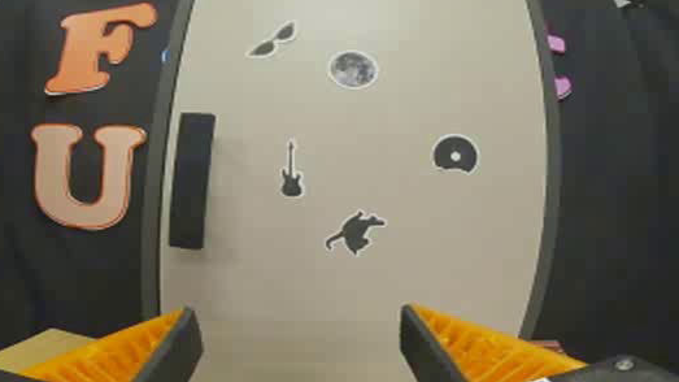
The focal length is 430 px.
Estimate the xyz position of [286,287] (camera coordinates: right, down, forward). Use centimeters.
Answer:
(-4.7, 10.0, 36.4)

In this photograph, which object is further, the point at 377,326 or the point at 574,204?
the point at 574,204

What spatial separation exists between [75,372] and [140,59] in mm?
964

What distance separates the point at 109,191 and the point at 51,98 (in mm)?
322

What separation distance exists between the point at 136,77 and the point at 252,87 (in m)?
0.65

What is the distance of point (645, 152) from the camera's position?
88.7cm

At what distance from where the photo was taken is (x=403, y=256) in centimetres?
36.9

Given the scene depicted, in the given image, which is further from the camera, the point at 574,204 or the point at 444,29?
the point at 574,204

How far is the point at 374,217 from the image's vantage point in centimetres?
36.9

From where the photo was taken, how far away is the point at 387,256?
369 mm

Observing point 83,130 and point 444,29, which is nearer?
point 444,29

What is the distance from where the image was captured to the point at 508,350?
0.351ft

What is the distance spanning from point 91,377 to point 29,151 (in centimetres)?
101.4

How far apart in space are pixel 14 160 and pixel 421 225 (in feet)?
3.23

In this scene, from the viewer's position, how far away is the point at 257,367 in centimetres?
36.8

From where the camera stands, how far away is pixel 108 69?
33.03 inches

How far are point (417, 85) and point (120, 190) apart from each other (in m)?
0.74

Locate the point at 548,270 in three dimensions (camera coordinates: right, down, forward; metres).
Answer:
(0.209, 0.094, 0.371)

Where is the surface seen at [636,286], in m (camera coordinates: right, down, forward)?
(0.790, 0.304, 0.864)

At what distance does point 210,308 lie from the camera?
36.0cm

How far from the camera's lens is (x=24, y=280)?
806mm
